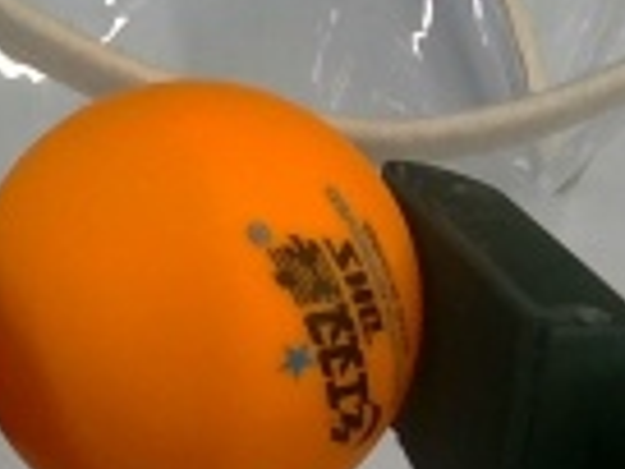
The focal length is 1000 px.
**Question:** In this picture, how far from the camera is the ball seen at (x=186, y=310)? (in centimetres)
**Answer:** 8.4 cm

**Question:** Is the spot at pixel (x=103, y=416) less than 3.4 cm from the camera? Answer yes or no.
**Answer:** no

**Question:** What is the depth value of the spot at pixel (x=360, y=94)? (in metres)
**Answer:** 0.361 m

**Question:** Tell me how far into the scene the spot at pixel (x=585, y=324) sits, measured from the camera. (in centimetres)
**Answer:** 8.1 cm

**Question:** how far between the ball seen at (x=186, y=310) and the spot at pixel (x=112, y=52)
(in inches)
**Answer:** 1.8 in

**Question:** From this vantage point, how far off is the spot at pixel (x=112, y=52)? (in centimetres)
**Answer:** 11.9 cm

